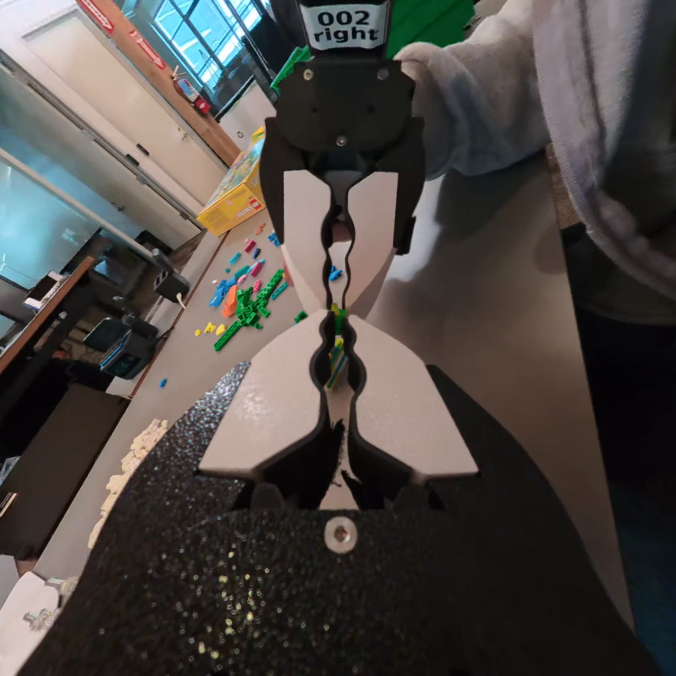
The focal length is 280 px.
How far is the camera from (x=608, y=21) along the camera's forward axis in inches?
4.94

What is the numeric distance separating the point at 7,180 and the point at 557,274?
4641 mm

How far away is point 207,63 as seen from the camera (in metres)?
4.484

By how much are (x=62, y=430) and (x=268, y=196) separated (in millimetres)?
599

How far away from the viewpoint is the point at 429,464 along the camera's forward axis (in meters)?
0.065

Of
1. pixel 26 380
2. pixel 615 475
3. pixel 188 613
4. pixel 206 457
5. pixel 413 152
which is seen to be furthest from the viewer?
pixel 26 380

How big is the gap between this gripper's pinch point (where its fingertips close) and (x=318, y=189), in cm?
7.4

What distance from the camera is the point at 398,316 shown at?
22.4 centimetres

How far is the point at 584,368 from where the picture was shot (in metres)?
0.138

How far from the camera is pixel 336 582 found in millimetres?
44

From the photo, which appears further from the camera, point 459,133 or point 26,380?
point 26,380

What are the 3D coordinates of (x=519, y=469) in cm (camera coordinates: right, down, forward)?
(4.1, 3.0, 6.4)

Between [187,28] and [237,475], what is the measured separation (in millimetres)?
6634

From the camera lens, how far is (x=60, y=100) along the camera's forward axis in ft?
10.368

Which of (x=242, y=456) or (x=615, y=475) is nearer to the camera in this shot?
(x=242, y=456)

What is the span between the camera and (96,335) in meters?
0.504

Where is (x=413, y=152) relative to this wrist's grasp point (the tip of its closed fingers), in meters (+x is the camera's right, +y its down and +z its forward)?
(0.040, -0.091, 0.010)

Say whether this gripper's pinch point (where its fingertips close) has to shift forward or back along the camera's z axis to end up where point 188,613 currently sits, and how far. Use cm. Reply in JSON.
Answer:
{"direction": "back", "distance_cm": 10.3}

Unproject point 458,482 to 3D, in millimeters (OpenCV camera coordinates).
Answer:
(26, 32, 62)

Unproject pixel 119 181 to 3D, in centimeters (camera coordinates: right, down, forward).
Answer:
(-295.8, -212.3, 384.6)

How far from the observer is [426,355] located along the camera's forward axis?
0.192 metres

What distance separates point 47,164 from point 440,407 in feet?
17.943

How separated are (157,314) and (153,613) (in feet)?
2.413

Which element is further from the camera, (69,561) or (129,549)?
(69,561)

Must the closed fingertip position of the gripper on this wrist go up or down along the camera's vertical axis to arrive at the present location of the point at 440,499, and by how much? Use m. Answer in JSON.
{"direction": "down", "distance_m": 0.043}

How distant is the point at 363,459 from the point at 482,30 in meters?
0.301

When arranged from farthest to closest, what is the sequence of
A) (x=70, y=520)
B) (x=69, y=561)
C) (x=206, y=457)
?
(x=70, y=520), (x=69, y=561), (x=206, y=457)
